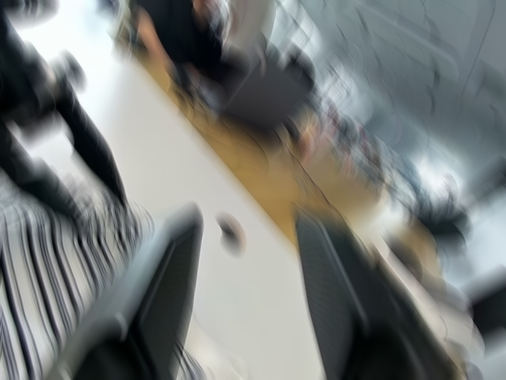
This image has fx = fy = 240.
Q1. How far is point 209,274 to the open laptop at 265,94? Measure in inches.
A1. 23.8

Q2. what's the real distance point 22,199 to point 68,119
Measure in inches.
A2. 4.5

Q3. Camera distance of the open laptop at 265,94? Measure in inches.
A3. 29.2

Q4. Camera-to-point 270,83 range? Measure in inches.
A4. 28.3

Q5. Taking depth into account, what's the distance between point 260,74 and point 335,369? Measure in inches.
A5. 28.3

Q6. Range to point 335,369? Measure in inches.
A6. 2.4

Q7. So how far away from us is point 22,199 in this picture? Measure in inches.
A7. 8.6

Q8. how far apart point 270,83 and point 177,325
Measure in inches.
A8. 29.0

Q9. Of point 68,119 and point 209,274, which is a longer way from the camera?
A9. point 209,274

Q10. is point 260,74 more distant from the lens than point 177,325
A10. yes

